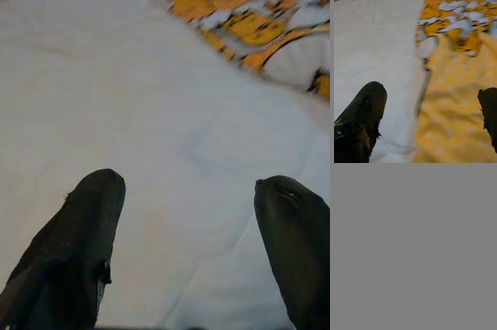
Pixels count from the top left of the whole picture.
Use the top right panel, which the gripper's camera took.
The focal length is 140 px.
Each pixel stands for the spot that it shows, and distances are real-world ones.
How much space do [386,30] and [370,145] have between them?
525mm

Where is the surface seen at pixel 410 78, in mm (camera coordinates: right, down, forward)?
(-11, -8, 331)

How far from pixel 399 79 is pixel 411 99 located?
0.066 meters

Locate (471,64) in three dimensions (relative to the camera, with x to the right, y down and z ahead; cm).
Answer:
(10.7, -3.3, 26.2)

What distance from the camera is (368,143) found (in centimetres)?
7.0

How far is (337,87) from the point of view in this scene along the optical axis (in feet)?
1.086

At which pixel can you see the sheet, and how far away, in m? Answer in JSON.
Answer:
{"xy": [363, 42], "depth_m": 0.478}

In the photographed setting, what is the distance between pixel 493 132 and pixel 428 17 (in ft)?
1.853

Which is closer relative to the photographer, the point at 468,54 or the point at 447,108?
the point at 447,108

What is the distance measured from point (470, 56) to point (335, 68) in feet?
1.113

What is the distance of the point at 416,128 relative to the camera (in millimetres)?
245

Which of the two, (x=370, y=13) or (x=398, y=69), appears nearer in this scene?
(x=398, y=69)

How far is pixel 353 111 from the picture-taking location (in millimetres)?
68

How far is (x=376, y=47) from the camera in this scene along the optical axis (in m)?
0.447

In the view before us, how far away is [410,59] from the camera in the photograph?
385 mm

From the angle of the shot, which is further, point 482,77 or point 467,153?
point 482,77

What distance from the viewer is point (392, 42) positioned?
462 millimetres

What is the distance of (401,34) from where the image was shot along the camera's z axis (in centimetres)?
50.5
